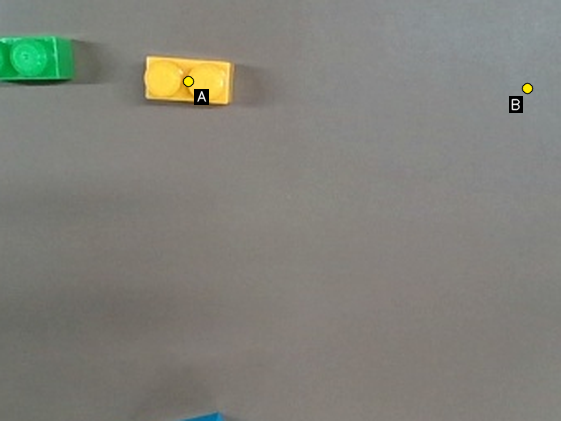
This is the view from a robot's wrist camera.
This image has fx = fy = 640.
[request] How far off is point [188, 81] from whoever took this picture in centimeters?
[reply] 47.4
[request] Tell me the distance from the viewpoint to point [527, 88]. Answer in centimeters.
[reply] 51.7
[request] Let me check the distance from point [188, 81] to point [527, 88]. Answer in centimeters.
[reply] 27.0
